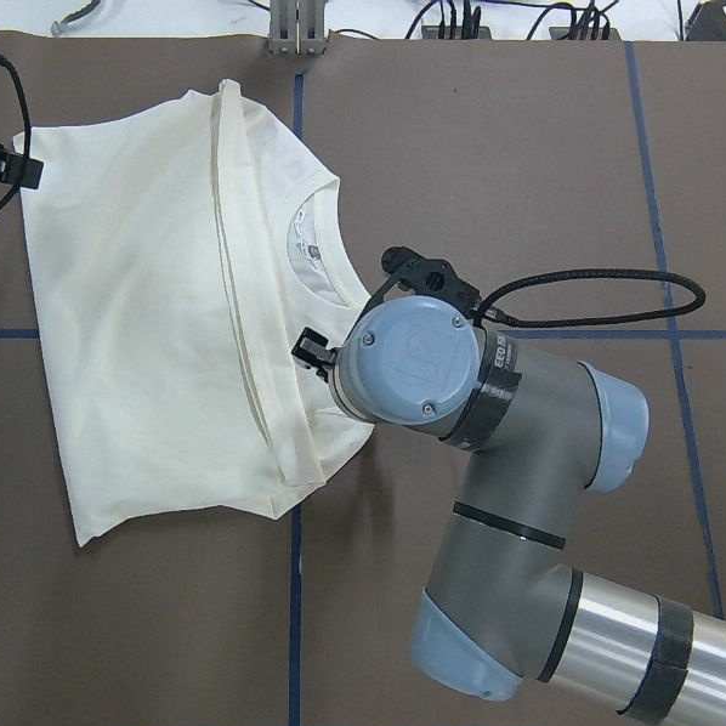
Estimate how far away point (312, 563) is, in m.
0.810
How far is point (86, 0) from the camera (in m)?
1.201
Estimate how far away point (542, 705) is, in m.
0.768
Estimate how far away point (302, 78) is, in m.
1.020
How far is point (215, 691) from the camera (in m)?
0.767
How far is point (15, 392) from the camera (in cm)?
87.0
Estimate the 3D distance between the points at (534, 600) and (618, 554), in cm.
33.8
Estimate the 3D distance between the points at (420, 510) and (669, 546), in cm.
24.2
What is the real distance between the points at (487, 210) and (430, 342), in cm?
51.4
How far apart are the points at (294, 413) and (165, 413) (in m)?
0.130
